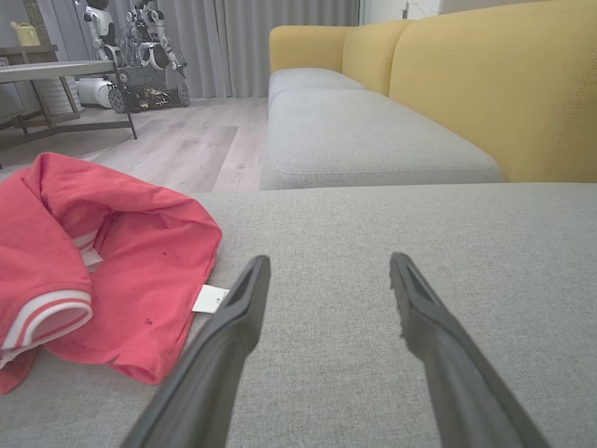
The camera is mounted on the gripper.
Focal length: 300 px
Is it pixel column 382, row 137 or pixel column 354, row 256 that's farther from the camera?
pixel column 382, row 137
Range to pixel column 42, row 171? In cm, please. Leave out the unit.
26.4
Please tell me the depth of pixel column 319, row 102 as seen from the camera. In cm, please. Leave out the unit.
113.8
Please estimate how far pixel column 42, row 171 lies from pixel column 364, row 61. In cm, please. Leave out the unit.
204.7
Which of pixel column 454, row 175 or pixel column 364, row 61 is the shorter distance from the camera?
pixel column 454, row 175
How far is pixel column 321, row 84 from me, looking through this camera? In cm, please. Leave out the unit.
172.3
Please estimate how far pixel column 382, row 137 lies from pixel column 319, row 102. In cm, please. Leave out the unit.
48.6
